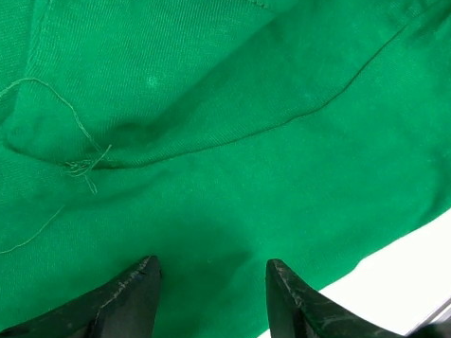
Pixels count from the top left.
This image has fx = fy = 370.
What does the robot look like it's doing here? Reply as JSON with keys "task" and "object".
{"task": "handling or grasping fabric", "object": "green cloth"}
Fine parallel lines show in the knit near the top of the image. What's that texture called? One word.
Ribbed
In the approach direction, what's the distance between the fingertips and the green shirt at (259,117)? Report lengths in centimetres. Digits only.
4.5
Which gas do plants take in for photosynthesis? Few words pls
Carbon dioxide
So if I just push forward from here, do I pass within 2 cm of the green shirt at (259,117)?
no
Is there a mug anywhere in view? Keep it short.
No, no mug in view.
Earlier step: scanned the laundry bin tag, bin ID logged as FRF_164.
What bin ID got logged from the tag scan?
FRF_164
